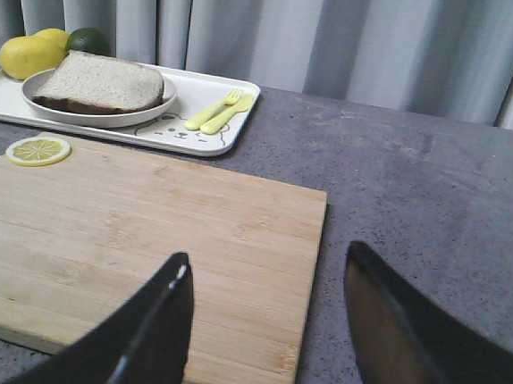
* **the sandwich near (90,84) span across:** 14 cm
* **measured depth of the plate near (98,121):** 53 cm
